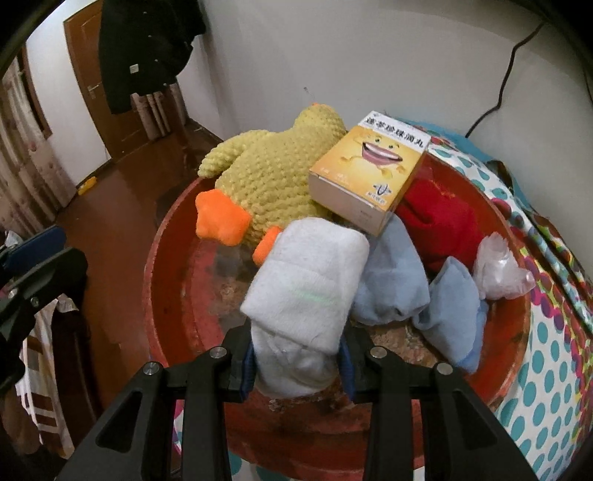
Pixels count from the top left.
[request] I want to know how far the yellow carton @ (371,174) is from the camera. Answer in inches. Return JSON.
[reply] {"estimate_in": 4.8}
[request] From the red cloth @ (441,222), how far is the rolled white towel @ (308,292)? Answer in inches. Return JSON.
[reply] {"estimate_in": 4.6}
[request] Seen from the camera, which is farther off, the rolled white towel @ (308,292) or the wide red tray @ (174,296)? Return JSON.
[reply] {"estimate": "wide red tray"}
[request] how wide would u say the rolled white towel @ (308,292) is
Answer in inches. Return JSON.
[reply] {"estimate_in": 1.6}
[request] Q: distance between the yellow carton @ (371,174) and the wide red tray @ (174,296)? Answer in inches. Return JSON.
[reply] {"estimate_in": 6.8}
